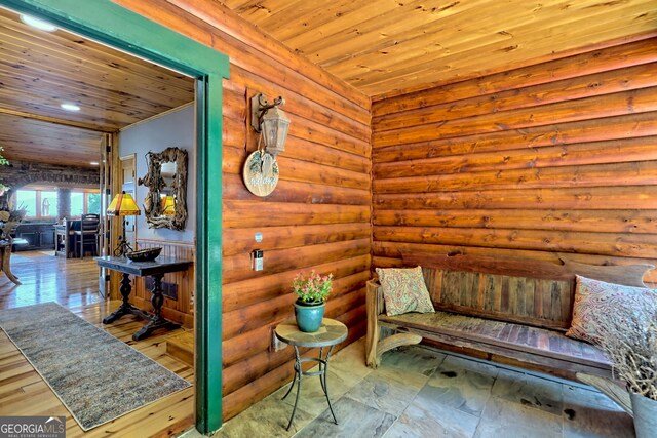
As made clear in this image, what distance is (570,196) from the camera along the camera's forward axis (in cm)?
275

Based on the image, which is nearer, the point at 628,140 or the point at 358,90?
the point at 628,140

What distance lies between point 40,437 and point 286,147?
2509 millimetres

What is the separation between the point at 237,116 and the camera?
88.0 inches

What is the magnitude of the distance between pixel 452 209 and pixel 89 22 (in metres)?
3.07

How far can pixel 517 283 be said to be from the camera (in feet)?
9.31

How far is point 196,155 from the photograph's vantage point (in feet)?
6.82

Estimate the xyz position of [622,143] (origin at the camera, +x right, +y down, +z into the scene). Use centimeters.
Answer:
(231, -60, 258)

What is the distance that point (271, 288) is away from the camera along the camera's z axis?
8.19 feet

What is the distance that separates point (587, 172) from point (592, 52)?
3.15 ft

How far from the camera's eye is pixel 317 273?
117 inches

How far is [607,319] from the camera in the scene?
201 centimetres

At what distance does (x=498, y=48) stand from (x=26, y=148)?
896 centimetres

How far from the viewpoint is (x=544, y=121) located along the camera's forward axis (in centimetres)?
284

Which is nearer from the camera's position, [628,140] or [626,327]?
[626,327]

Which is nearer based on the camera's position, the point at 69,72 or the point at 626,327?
the point at 626,327

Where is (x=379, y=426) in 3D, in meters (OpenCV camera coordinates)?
(0.33, 1.33, 2.11)

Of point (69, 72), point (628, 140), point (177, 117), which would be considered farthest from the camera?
point (177, 117)

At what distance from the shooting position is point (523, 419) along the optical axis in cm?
221

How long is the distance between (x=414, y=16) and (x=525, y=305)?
2.43m

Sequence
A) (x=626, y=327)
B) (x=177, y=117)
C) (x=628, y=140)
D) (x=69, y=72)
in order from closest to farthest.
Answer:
(x=626, y=327) < (x=628, y=140) < (x=69, y=72) < (x=177, y=117)

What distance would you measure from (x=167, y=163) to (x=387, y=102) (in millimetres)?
2835

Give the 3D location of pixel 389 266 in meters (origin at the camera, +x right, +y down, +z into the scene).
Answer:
(0.69, 0.53, 3.68)
